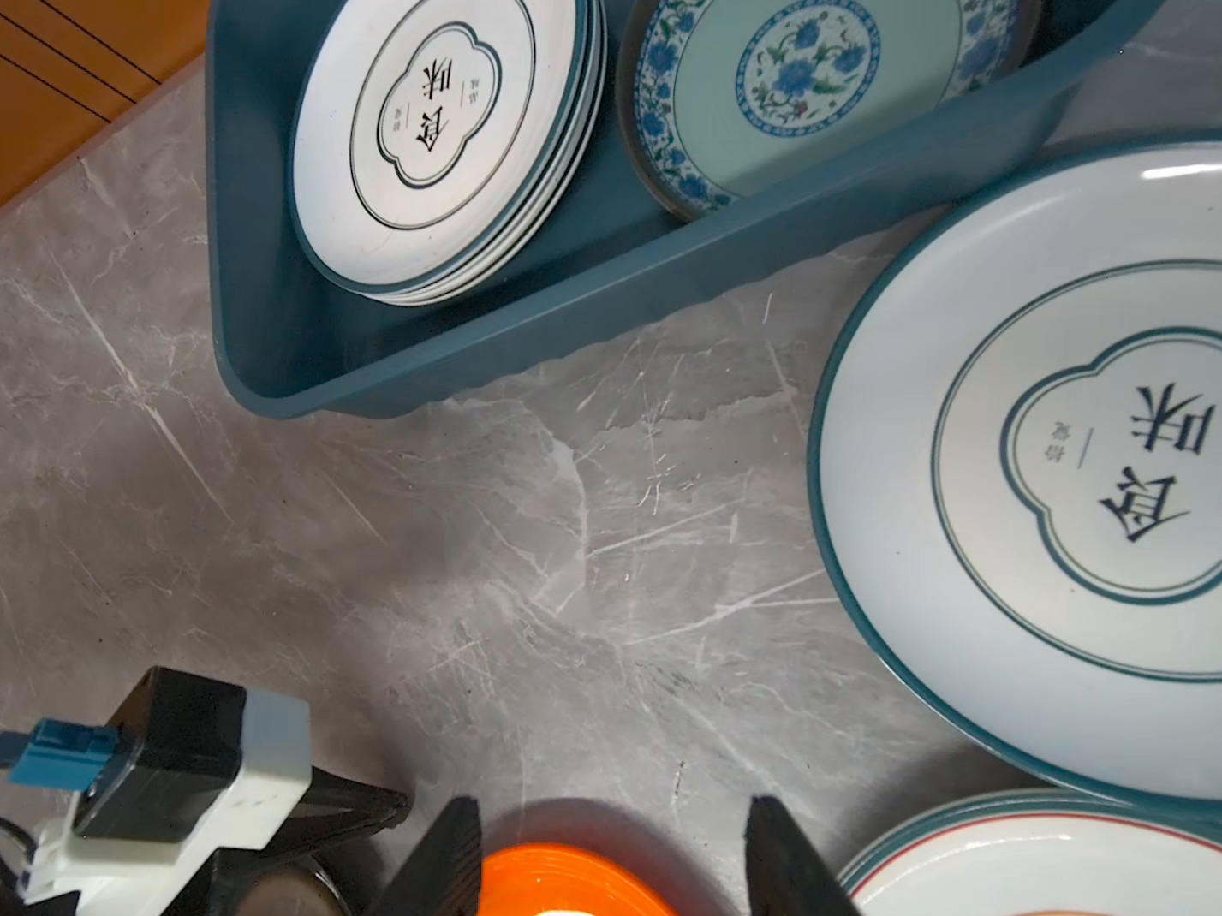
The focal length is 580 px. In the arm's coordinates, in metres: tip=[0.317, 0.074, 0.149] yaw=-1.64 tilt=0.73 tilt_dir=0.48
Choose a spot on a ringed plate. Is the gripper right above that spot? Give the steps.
Ringed plate: at (1142, 463)
Going straight down, the gripper lands at: (758, 690)
Offset right in the picture ≈ 0.118 m
Offset up in the picture ≈ 0.070 m
Picture right, in the arm's axes = (cos(yaw), sin(yaw)) = (cos(-1.64), sin(-1.64)) = (-0.069, -0.998)
Picture up, in the arm's axes = (-sin(yaw), cos(yaw)) = (0.998, -0.069)
Move = offset right × picture right + offset up × picture up = 0.118 × (-0.069, -0.998) + 0.070 × (0.998, -0.069) = (0.062, -0.123) m
New position = tip + move = (0.317, 0.074) + (0.062, -0.123) = (0.379, -0.049) m
Distance to move = √(0.062² + (-0.123)²) = 0.138 m
Lined up (within 0.02 m)? 0.138 ≥ 0.02, so no
